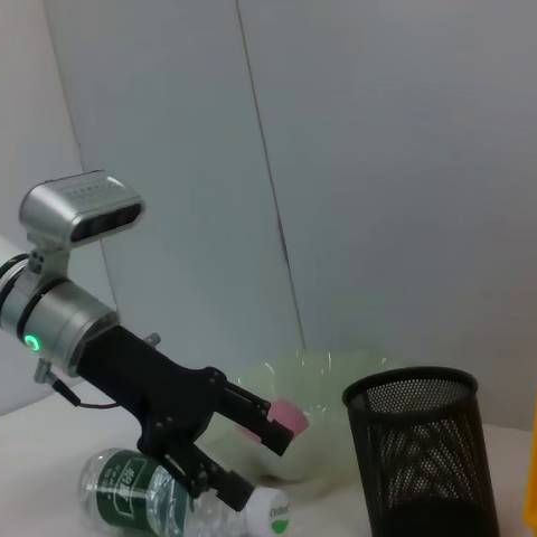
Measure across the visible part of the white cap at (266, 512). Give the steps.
Physical size ~ 3.0 cm
Edges: (246, 512), (290, 512)
Apparent size = 290 - 246 = 44 px
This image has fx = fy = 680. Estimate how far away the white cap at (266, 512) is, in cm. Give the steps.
Distance = focal length * physical size / apparent size = 680 * 3.0 / 44 = 46.4 cm
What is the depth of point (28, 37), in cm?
98.0
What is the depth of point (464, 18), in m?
0.521
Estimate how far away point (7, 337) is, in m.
0.951
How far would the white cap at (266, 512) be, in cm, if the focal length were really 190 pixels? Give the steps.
Distance = focal length * physical size / apparent size = 190 * 3.0 / 44 = 13.0 cm
